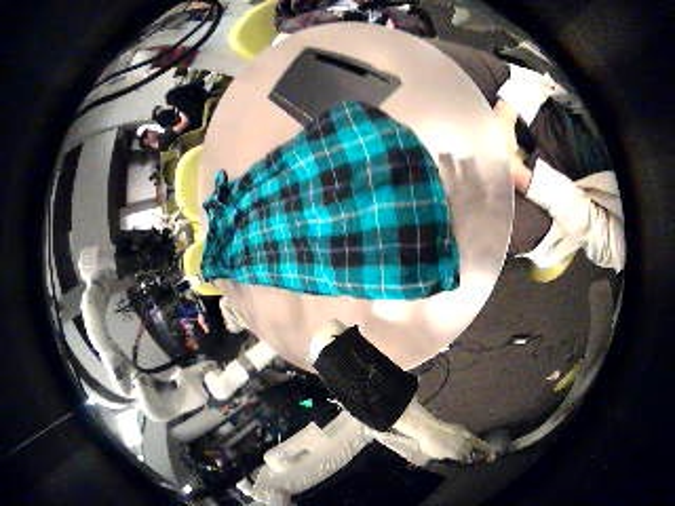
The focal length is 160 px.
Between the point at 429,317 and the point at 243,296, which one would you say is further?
the point at 243,296

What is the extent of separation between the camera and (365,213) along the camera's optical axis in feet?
0.596

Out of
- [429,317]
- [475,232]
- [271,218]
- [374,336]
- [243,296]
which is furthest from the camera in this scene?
[243,296]

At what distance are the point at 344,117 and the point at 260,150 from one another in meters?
0.202

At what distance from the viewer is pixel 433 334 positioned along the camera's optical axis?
0.601ft

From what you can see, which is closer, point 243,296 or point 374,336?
point 374,336

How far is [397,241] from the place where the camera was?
0.164m

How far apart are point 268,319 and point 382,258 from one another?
1.273 feet

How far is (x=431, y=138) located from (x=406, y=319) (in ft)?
0.760

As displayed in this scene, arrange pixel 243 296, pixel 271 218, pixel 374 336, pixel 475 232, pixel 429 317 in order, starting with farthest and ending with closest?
pixel 243 296, pixel 271 218, pixel 374 336, pixel 429 317, pixel 475 232

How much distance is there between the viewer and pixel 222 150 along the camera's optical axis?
36.4 centimetres

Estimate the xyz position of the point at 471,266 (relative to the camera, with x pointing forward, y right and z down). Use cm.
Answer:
(14.3, 15.8, 2.0)

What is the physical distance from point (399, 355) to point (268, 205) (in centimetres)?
34.6

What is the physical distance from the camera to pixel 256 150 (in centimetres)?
28.3

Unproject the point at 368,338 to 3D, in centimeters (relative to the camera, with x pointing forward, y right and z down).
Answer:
(24.5, 6.1, 15.2)

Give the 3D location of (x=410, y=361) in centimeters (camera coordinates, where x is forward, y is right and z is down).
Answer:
(21.2, 12.9, 18.7)

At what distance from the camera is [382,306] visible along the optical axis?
21.6 centimetres

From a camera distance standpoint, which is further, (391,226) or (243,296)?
(243,296)

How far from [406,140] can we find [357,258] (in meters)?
0.147

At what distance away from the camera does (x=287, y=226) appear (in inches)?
10.27

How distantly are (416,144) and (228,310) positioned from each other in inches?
79.07

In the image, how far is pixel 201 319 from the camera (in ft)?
4.588

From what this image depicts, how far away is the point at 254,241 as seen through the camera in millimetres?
324
